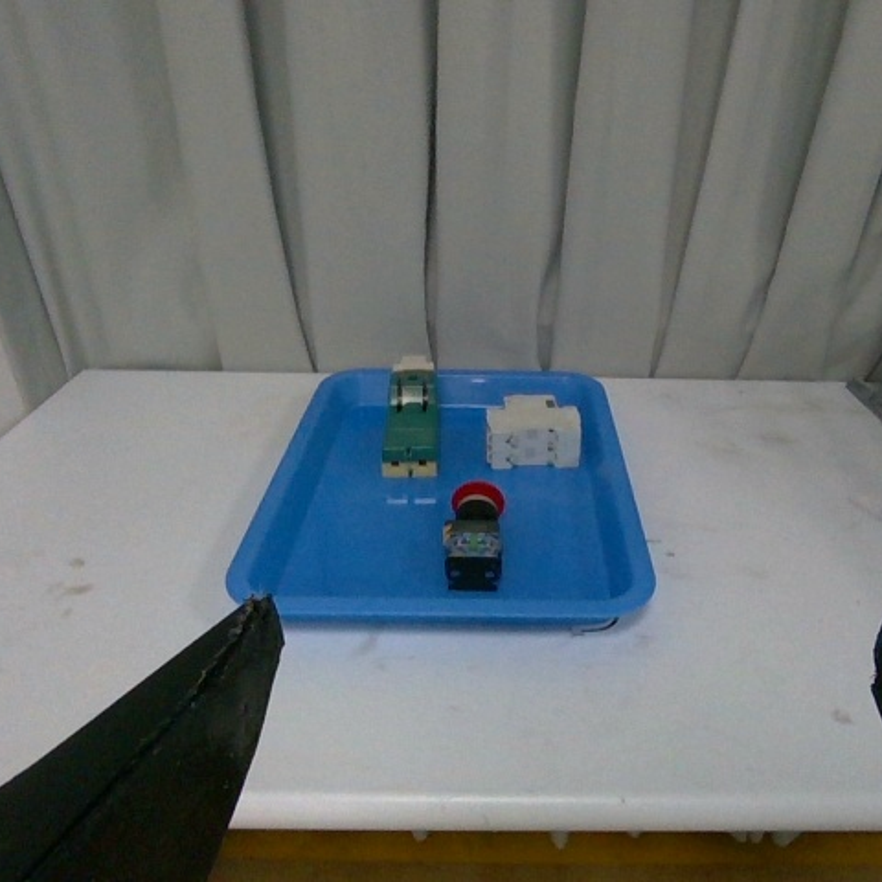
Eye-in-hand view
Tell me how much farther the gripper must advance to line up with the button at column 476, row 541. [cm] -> The button at column 476, row 541: 31.1 centimeters.
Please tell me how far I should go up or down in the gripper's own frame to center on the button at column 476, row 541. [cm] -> Go 22.3 centimeters down.
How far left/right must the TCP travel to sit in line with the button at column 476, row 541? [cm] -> Close to 2.3 centimeters left.
